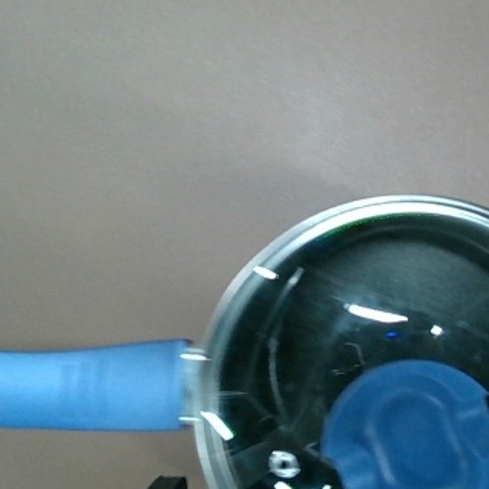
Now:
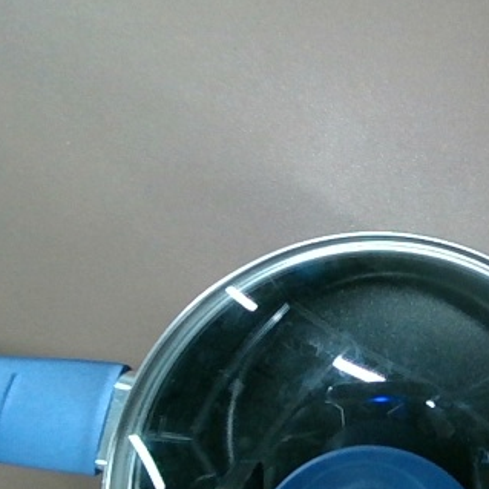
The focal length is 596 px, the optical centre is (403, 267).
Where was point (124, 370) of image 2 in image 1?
[187, 343]
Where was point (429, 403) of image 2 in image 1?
[434, 329]
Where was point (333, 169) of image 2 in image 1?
[320, 146]
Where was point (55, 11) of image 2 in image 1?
[47, 47]
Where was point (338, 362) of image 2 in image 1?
[353, 309]
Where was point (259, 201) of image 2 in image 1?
[262, 185]
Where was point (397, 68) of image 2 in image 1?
[359, 47]
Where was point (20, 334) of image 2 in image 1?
[80, 335]
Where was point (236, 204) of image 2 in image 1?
[242, 191]
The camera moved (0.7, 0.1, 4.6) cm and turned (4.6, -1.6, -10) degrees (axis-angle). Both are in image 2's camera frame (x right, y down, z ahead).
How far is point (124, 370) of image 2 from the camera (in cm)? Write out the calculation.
Same point in image 1: (187, 343)
Lens distortion: small
Without the rotation = (187, 343) rotated by (-4.6, 1.6, 10) degrees = (189, 353)
Disparity in x = 189 - 124 = 65 px
Pixels from centre = 189 - 403 = -214 px
Depth = (focal length · move right - pixels from centre · move ahead) / disparity = (596 · 0.7 - (-214) · 4.6) / 65 = (417.2 - (-984.4)) / 65 = 1401.6 / 65 = 21.6 cm
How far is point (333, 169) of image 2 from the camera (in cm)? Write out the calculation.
Same point in image 1: (320, 146)
Lens distortion: small
Without the rotation = (320, 146) rotated by (-4.6, 1.6, 10) degrees = (356, 184)
Disparity in x = 356 - 333 = 23 px
Pixels from centre = 356 - 403 = -47 px
Depth = (focal length · move right - pixels from centre · move ahead) / disparity = (596 · 0.7 - (-47) · 4.6) / 23 = (417.2 - (-216.2)) / 23 = 633.4 / 23 = 27.5 cm
